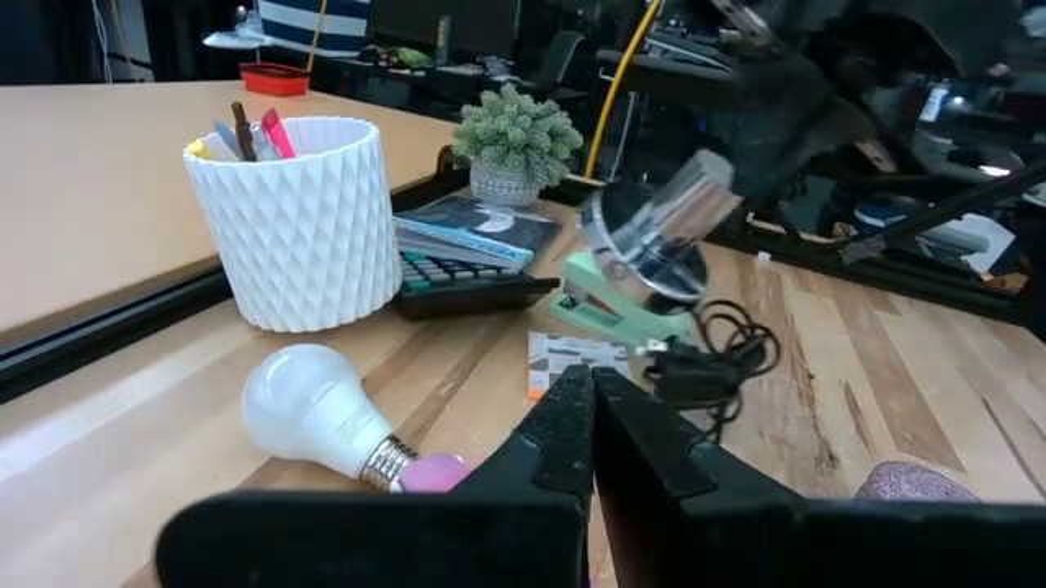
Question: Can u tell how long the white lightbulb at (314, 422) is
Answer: The true length of the white lightbulb at (314, 422), not its pixel size, is 7 centimeters.

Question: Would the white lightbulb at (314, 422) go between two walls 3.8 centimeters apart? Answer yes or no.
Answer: No.

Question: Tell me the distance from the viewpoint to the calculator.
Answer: The calculator lies at roughly 41 centimeters from the camera.

